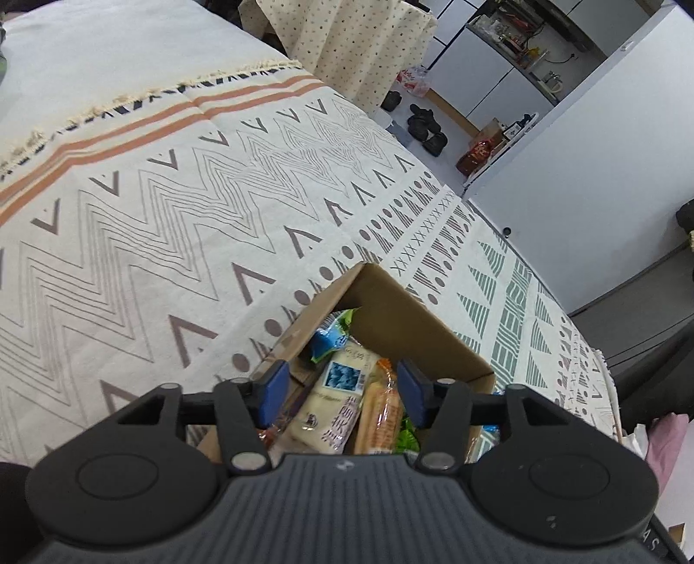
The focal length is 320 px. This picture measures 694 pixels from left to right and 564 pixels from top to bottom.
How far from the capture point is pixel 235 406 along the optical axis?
81 millimetres

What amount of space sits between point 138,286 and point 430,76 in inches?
106.19

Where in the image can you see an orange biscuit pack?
(384, 412)

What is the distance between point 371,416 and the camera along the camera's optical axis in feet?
0.745

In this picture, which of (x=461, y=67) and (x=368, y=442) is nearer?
(x=368, y=442)

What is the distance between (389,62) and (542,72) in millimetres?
2377

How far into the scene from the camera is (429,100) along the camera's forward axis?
7.213 feet

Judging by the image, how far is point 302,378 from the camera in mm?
256

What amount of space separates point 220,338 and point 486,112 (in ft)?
8.649

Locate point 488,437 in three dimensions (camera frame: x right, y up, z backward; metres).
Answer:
(0.180, -0.186, -0.345)

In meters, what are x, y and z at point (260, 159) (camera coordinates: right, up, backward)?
(-0.111, 0.169, -0.390)

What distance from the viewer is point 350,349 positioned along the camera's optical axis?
0.282 meters

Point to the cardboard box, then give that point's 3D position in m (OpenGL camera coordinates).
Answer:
[404,321], at (0.049, -0.027, -0.264)

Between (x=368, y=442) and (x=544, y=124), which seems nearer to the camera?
(x=368, y=442)

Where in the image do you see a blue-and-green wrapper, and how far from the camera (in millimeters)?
(332, 339), 254 millimeters

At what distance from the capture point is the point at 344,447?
0.225m

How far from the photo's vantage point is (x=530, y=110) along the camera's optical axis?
6.163 feet

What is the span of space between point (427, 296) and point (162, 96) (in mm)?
478

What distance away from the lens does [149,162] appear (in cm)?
30.5

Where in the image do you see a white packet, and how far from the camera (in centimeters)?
(334, 404), 22.7 centimeters

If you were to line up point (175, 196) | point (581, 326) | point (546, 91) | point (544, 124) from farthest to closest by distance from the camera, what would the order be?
point (546, 91), point (581, 326), point (544, 124), point (175, 196)
